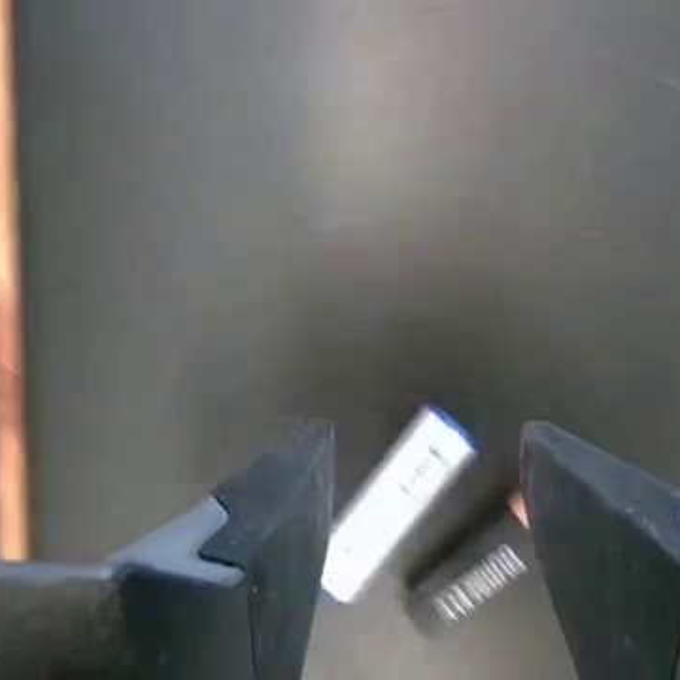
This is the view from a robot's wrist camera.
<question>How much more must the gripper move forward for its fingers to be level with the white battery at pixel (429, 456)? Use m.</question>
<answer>~0.021 m</answer>
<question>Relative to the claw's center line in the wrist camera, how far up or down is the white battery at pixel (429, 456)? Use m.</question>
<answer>down 0.013 m</answer>
